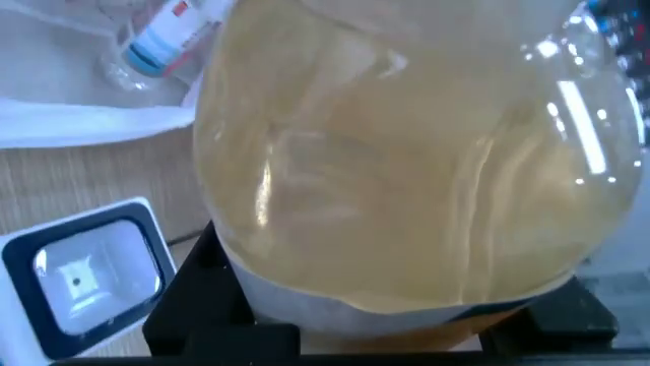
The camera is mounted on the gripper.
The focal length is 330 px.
Depth to the scanner at 87,280, please.
A: 108.2 cm B: 40.7 cm C: 25.0 cm D: 66.4 cm
C: 25.0 cm
Estimate the camera's range to pixel 171,100.
A: 64.0 cm B: 41.9 cm C: 97.7 cm D: 27.5 cm
B: 41.9 cm
I'd like the distance from the camera to pixel 88,262.
A: 36.2 cm B: 51.6 cm C: 73.5 cm D: 25.4 cm
D: 25.4 cm
what is distance of pixel 92,329 to the camera
A: 14.4 cm B: 24.2 cm C: 68.0 cm D: 40.6 cm
B: 24.2 cm
